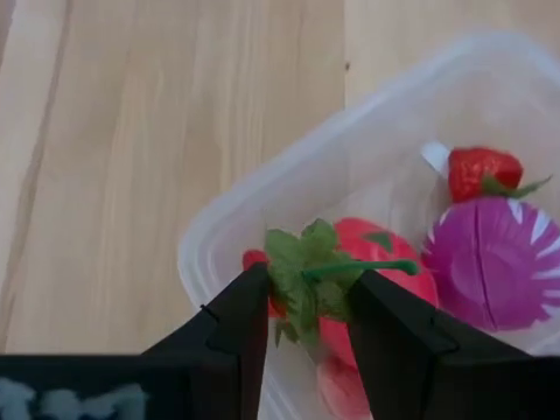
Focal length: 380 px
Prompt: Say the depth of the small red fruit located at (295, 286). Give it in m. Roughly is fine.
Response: Estimated at 0.10 m.

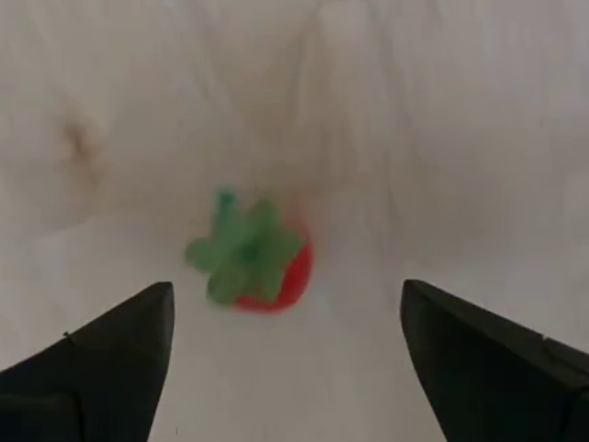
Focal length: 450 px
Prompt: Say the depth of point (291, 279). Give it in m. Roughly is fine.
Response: Estimated at 0.12 m.

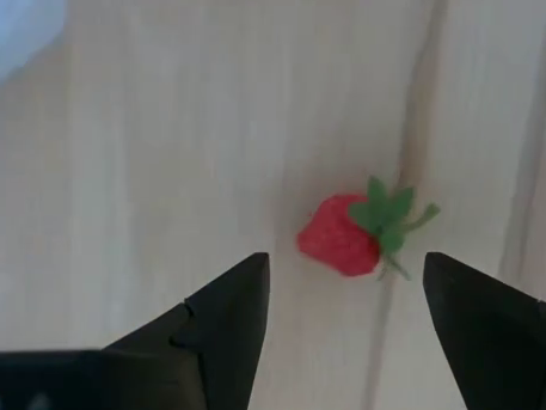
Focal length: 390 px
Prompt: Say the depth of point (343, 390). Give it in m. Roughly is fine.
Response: Estimated at 0.17 m.

